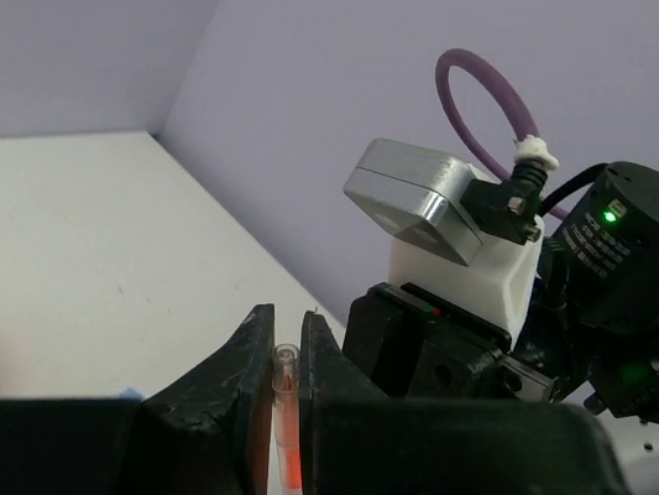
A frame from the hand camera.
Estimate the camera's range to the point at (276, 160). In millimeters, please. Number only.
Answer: 835
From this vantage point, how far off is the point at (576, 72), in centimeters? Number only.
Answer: 61.6
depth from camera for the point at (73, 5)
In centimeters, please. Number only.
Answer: 62.5
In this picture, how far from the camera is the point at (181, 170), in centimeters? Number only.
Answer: 84.5
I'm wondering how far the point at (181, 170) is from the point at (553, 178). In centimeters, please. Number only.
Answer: 58.8
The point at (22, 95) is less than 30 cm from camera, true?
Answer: no
